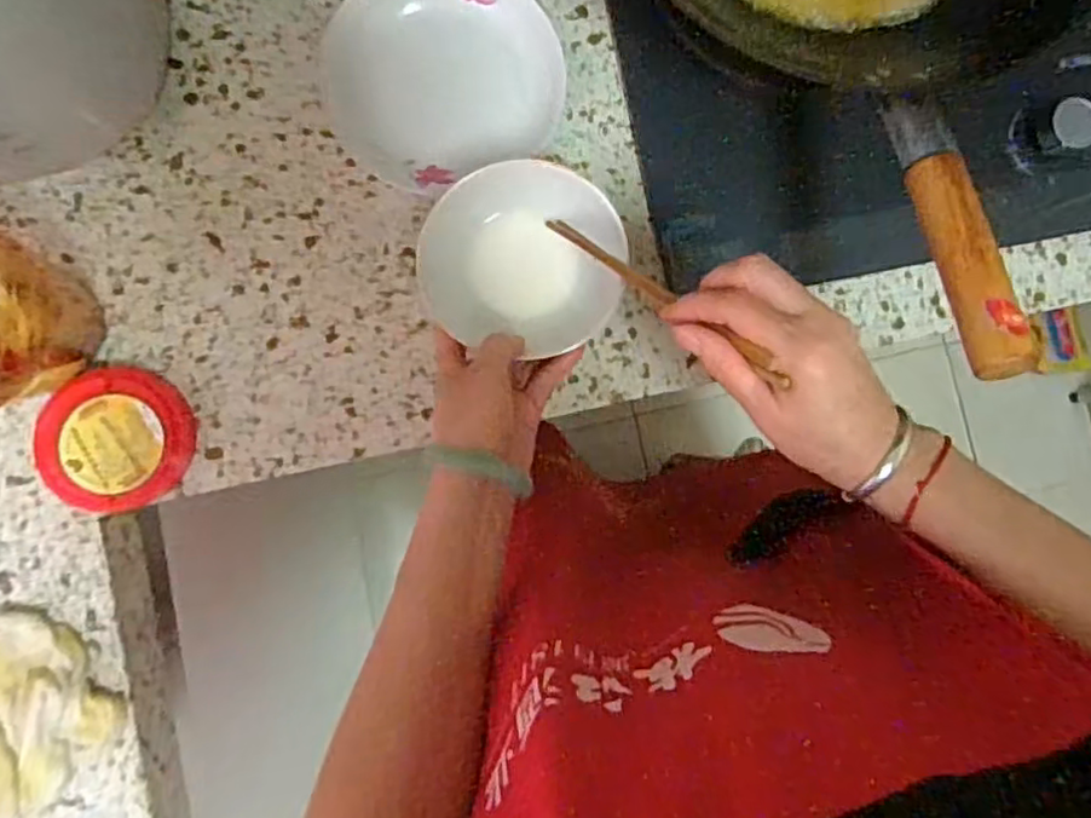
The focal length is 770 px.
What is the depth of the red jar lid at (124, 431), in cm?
52.2
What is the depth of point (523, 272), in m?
0.51
